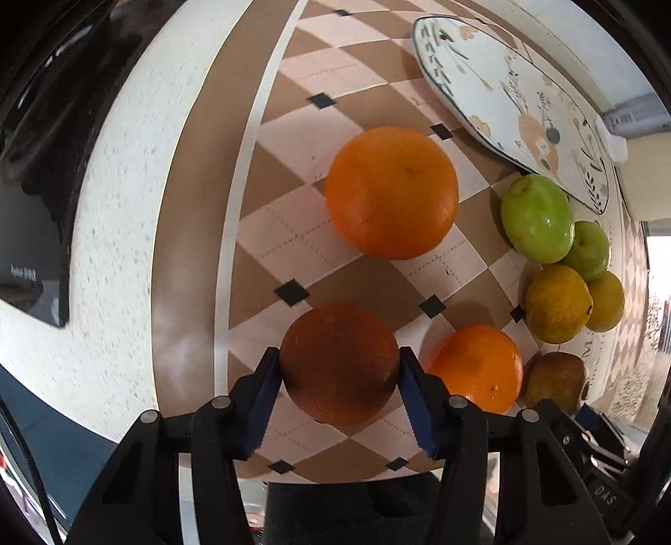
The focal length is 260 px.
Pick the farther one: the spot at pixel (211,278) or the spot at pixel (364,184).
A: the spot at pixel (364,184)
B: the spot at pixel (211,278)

B

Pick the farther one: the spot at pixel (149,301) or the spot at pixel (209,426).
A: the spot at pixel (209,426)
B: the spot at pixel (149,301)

B

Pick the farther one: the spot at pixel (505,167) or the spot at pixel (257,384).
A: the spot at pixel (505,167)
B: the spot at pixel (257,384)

A

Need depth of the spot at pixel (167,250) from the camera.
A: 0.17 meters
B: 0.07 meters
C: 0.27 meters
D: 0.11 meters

D

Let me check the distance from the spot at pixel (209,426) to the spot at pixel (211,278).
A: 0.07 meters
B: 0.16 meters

A

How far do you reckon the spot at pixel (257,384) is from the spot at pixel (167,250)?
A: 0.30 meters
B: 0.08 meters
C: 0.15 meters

B

